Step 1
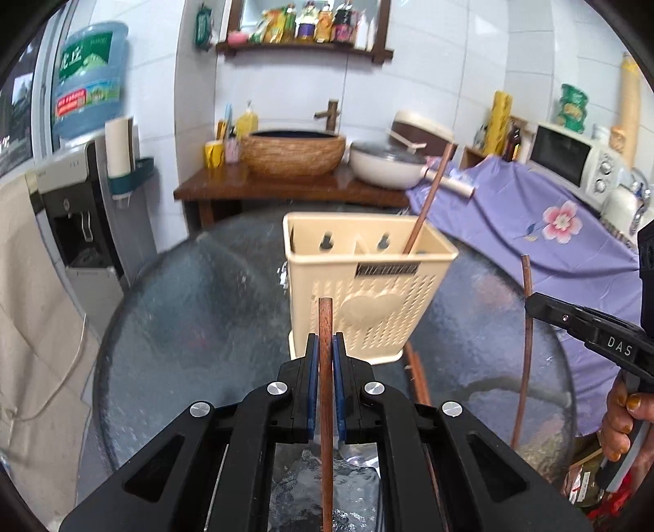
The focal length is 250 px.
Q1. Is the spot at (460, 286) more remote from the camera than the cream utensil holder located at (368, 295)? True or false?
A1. True.

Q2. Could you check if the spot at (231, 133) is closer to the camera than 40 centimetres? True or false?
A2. False.

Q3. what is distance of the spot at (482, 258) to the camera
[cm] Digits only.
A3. 51.7

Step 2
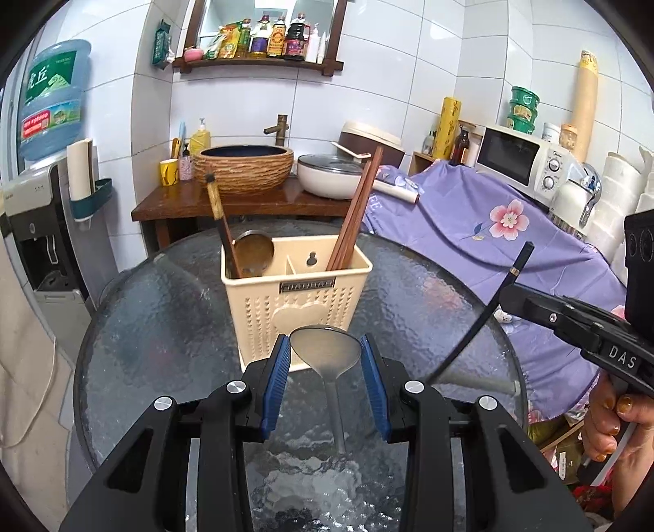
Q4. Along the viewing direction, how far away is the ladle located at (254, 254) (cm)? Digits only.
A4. 25.1

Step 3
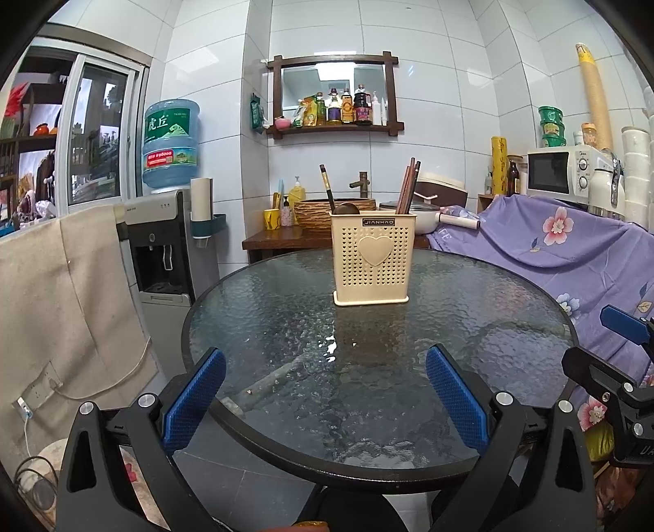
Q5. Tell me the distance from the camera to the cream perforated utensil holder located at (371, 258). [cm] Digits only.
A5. 40.0

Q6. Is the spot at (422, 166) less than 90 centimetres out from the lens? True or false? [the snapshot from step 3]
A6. False.

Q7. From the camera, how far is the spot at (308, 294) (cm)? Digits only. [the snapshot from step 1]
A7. 18.7

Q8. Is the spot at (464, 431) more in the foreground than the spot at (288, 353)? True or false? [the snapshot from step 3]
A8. True.

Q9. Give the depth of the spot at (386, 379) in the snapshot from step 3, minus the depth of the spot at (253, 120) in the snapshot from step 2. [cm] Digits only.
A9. -69.7

